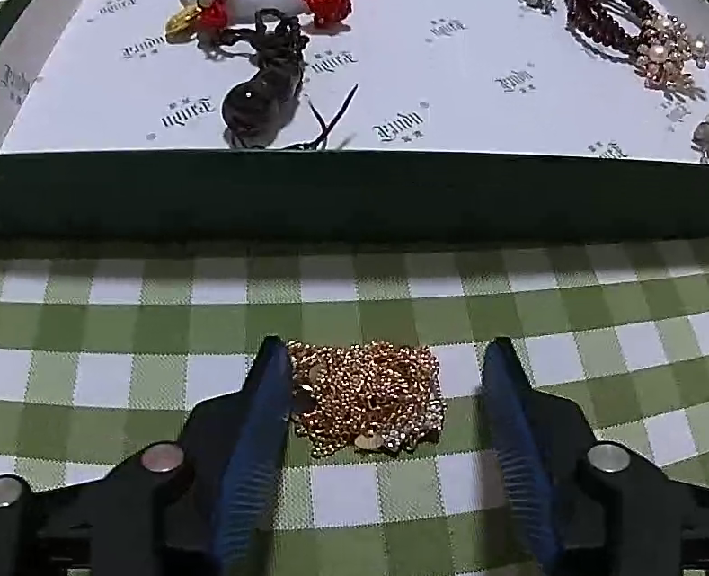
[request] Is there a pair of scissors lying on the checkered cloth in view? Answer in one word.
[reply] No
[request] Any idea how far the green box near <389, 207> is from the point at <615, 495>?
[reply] 9.2 cm
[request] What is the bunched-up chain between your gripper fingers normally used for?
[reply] It is normally worn as jewelry.
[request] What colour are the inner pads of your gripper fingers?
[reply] Blue
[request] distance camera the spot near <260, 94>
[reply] 16.4 cm
